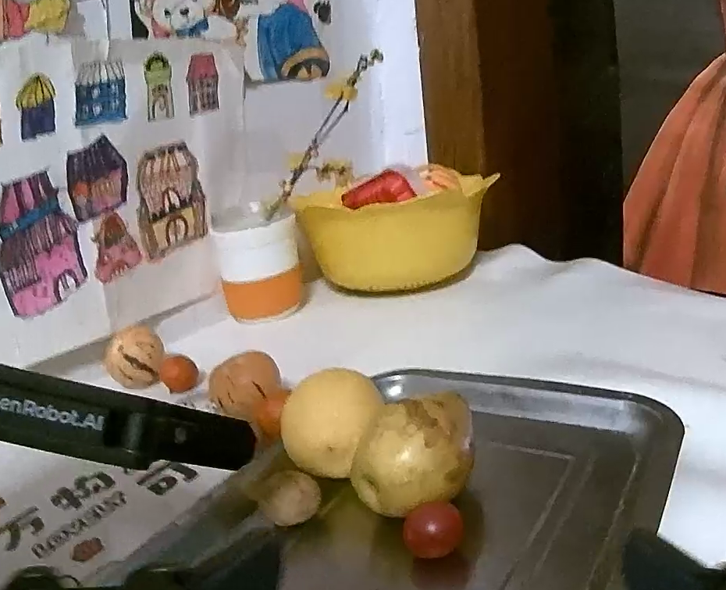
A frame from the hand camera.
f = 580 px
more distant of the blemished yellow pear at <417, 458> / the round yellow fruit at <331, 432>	The round yellow fruit
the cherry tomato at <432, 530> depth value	8 in
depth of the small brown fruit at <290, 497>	10 in
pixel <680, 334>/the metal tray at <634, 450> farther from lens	Pixel <680, 334>
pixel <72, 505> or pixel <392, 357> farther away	Pixel <392, 357>
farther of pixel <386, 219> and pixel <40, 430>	Pixel <386, 219>
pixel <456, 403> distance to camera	10 in
